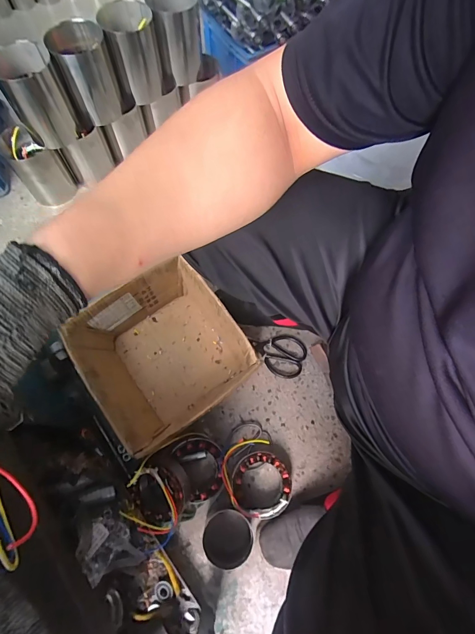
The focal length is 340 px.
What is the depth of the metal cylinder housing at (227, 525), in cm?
62.0
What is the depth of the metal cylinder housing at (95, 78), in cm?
77.8
